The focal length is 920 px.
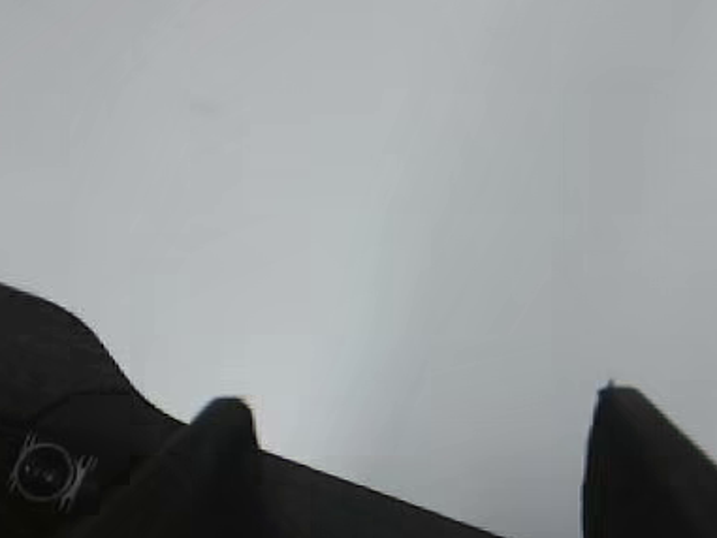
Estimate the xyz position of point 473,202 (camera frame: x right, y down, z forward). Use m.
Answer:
(0.044, -0.026, 0.349)

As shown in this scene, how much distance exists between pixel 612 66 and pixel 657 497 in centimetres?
29.7

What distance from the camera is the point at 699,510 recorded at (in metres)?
0.09

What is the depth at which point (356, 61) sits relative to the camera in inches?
14.32

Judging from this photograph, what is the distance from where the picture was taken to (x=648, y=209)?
34.6 centimetres

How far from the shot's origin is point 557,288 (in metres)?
0.34

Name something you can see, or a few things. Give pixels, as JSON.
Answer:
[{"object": "round metal rivet", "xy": [47, 467]}]

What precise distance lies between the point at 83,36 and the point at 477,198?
165mm

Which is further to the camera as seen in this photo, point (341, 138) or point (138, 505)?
point (341, 138)

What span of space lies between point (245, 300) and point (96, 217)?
0.209 feet

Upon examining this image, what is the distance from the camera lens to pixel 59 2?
37.4 centimetres

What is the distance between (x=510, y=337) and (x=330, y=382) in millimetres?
68

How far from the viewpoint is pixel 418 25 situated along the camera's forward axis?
366 millimetres

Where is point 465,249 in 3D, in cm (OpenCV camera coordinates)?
(4.0, -0.7, 34.5)

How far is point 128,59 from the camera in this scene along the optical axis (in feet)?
1.21

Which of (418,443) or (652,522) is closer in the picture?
(652,522)

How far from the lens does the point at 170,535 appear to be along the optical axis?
86mm
